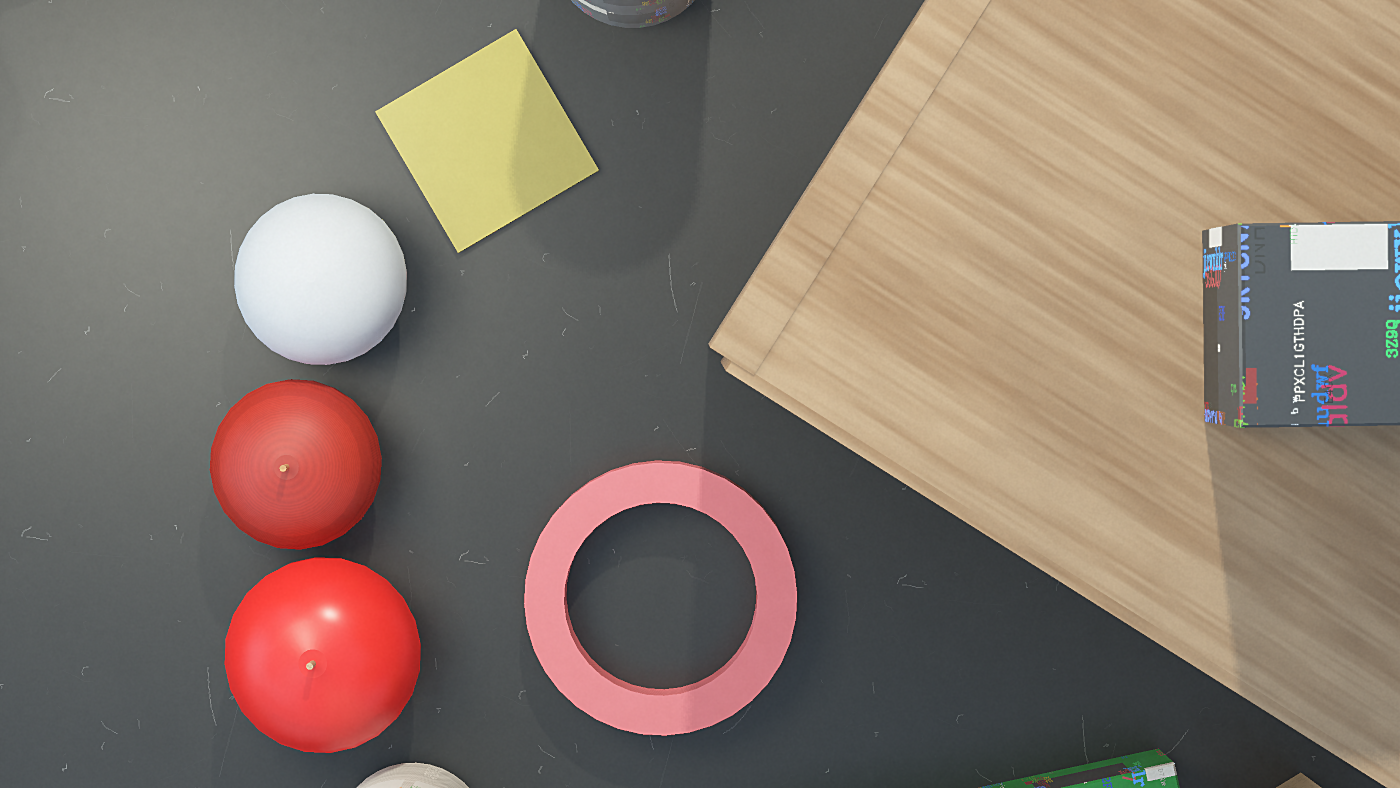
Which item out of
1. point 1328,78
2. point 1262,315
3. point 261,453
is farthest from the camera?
point 261,453

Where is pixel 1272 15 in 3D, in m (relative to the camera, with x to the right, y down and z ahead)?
(0.175, -0.116, 1.030)

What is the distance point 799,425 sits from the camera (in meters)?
1.342

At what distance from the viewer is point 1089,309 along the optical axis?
3.384ft

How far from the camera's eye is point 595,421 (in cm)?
134.2

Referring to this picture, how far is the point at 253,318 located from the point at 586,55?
17.2cm

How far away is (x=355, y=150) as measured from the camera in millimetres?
1340

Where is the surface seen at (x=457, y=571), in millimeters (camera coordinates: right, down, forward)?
(-97, 71, 1343)

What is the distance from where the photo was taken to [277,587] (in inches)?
50.70

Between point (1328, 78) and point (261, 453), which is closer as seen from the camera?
point (1328, 78)

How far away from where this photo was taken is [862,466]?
4.403 ft

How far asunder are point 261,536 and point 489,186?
16.7 centimetres

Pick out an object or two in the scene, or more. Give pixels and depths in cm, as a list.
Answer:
- tile (487, 141): 133.6 cm
- ball (320, 279): 127.4 cm

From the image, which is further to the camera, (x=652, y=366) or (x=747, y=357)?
(x=652, y=366)

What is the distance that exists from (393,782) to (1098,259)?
1.293 feet

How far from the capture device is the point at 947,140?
1.030 meters

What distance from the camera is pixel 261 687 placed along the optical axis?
127.9 cm

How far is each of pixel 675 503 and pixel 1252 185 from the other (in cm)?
35.5
